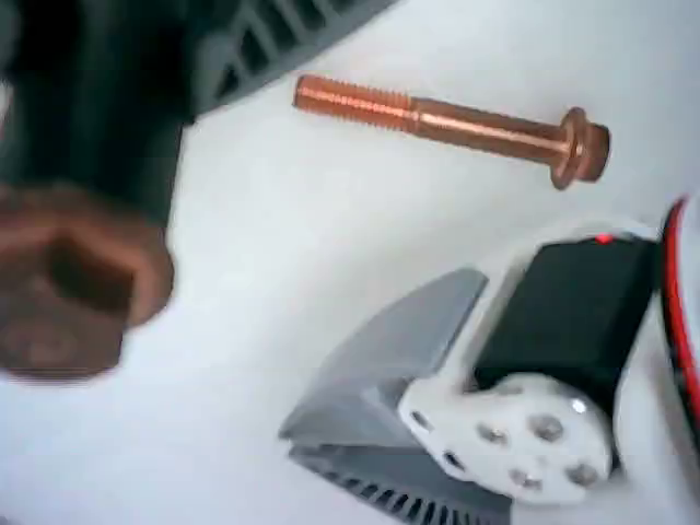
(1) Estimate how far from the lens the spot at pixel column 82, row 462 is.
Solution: Along the camera's viewing axis, the spot at pixel column 82, row 462 is 22.6 centimeters out.
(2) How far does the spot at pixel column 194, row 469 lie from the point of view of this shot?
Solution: From the viewpoint of this photo, the spot at pixel column 194, row 469 is 22.9 centimeters away.
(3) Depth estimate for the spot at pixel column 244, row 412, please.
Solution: Relative to the camera, the spot at pixel column 244, row 412 sits at a depth of 25.0 centimeters.
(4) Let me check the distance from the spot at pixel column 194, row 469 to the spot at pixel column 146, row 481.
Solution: The estimated distance from the spot at pixel column 146, row 481 to the spot at pixel column 194, row 469 is 2.1 centimeters.
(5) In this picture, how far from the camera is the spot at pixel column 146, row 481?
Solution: The spot at pixel column 146, row 481 lies at roughly 22.3 centimeters from the camera.
